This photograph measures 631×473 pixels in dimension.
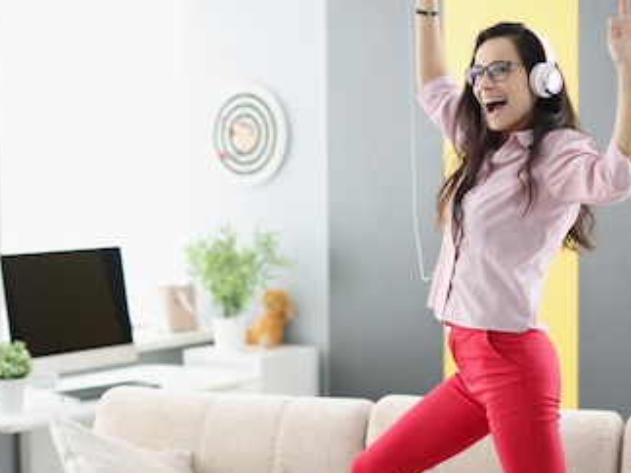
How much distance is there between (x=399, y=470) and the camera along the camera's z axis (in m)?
2.65

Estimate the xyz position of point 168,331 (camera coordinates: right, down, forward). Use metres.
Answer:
(-0.61, 0.39, 5.44)

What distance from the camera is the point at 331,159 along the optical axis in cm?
534

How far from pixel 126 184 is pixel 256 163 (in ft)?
1.86

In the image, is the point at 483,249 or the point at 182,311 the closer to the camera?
the point at 483,249

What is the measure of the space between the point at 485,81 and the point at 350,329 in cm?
278

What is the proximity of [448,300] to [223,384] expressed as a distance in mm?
2046

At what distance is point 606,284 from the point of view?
4.77 meters

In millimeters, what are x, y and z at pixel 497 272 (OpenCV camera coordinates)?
(360, 72, 2585)

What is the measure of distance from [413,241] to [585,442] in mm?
2477

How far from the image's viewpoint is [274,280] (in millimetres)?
5679

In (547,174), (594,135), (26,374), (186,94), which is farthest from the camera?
(186,94)

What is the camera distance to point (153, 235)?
5724 mm

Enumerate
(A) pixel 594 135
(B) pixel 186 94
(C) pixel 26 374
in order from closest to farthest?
(C) pixel 26 374, (A) pixel 594 135, (B) pixel 186 94

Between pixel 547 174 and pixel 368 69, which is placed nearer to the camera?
pixel 547 174

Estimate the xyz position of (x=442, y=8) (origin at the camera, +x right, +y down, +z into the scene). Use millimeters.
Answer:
(491, -880, 5069)

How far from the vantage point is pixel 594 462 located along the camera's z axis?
2.71 metres

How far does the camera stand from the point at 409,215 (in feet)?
17.0

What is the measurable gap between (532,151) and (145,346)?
9.59ft

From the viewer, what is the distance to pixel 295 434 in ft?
9.70

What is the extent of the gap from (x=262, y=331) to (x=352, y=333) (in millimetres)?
406

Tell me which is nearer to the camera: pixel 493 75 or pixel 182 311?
pixel 493 75

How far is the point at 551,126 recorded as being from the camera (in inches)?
104
